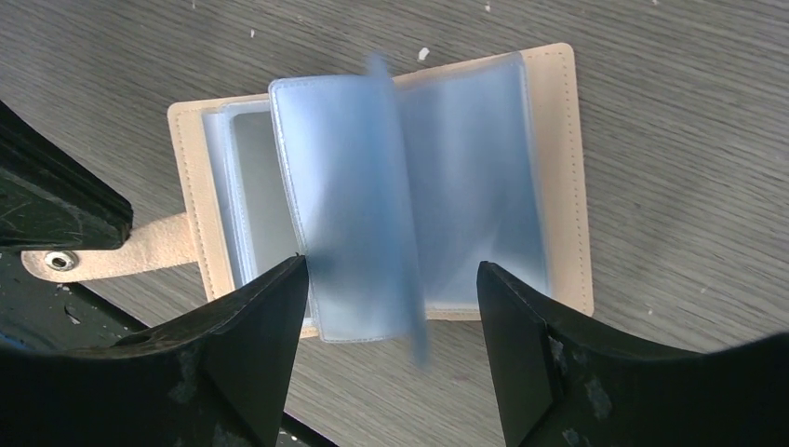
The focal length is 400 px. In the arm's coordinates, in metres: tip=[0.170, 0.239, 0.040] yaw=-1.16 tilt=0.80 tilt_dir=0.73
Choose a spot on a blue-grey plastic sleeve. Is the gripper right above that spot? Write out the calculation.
Blue-grey plastic sleeve: pixel (354, 215)
Where the gripper would land: (391, 268)
Error right in the image ≈ -0.012 m
Error up in the image ≈ 0.020 m
Image right, in the arm's axes = (cos(yaw), sin(yaw)) = (cos(-1.16), sin(-1.16)) = (0.399, -0.917)
Image up, in the arm's axes = (-sin(yaw), cos(yaw)) = (0.917, 0.399)
Move = error right * image right + error up * image up = -0.012 * (0.399, -0.917) + 0.020 * (0.917, 0.399) = (0.014, 0.019) m
Target = tip + move = (0.170, 0.239) + (0.014, 0.019) = (0.184, 0.258) m
Length of the move = sqrt(0.014^2 + 0.019^2) = 0.024 m
Lined up (within 0.02 m)? 0.024 >= 0.02, so no
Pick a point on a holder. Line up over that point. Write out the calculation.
Holder: pixel (558, 168)
Where the gripper would land: (391, 268)
Error right in the image ≈ 0.059 m
Error up in the image ≈ 0.038 m
Image right, in the arm's axes = (cos(yaw), sin(yaw)) = (cos(-1.16), sin(-1.16)) = (0.399, -0.917)
Image up, in the arm's axes = (-sin(yaw), cos(yaw)) = (0.917, 0.399)
Move = error right * image right + error up * image up = 0.059 * (0.399, -0.917) + 0.038 * (0.917, 0.399) = (0.058, -0.039) m
Target = tip + move = (0.170, 0.239) + (0.058, -0.039) = (0.228, 0.200) m
Length of the move = sqrt(0.058^2 + (-0.039)^2) = 0.070 m
Lined up to begin with (within 0.02 m)? 0.070 >= 0.02, so no
